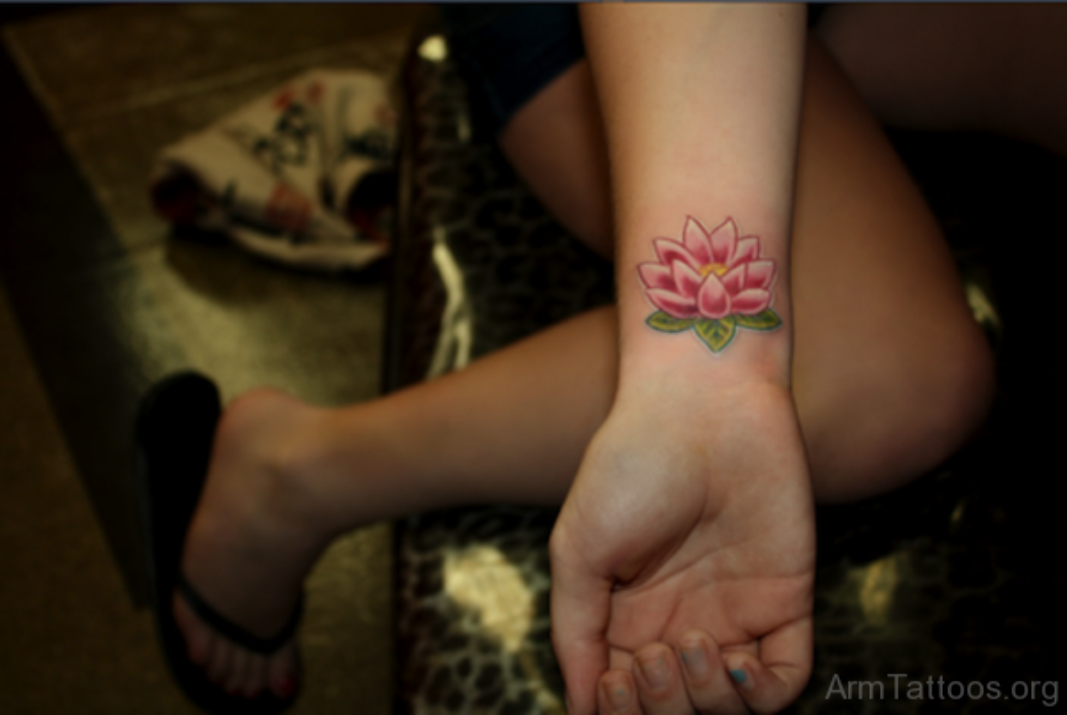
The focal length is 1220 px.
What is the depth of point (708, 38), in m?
0.496
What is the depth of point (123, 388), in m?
0.893
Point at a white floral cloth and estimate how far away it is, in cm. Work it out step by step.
Location: (292, 173)
Endpoints: (153, 200), (393, 152)
Apparent size = √((393 - 153)² + (200 - 152)²) = 245 px
True size ≈ 19.0 cm
Distance = focal length × true size / apparent size = 1220 × 19.0 / 245 = 94.6 cm
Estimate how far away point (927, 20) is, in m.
0.601
